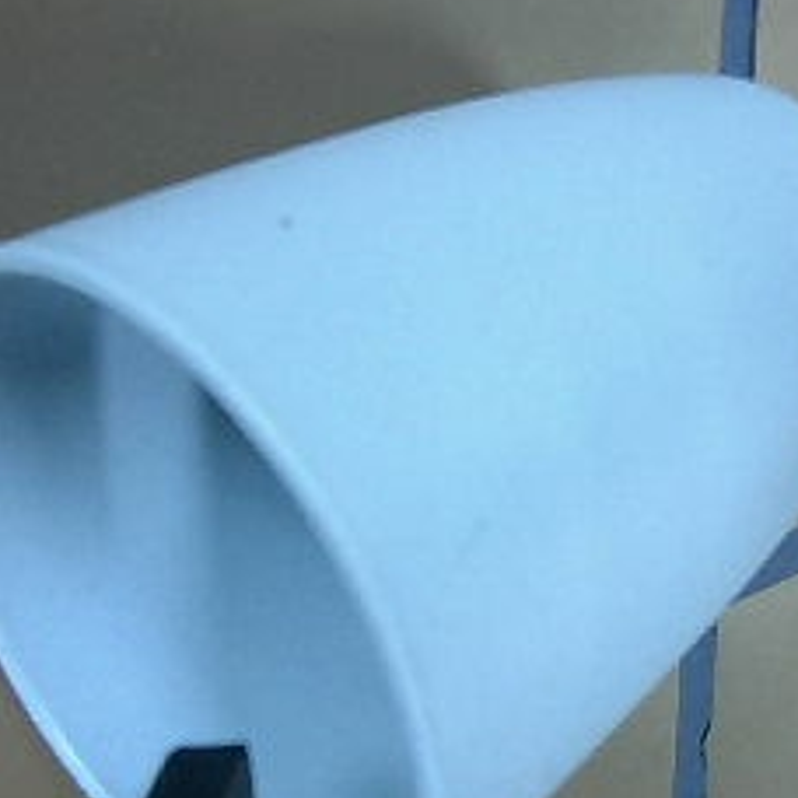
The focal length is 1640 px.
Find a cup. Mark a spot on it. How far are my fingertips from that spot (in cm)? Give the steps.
Where the fingertips would meet: at (703, 784), depth ~ 15.9 cm
Cup: at (358, 460), depth ~ 13.6 cm
Ahead = object depth - fingertip depth = 13.6 - 15.9 = -2.3 cm
Right of the fingertips ~ -3.0 cm
Down from the fingertips ~ -3.3 cm
Distance = sqrt(ahead**2 + right**2 + down**2) = sqrt((-2.3)**2 + (-3.0)**2 + (-3.3)**2) = 5.0 cm
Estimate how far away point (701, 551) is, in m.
0.173
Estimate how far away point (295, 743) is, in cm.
18.0
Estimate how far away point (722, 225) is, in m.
0.182
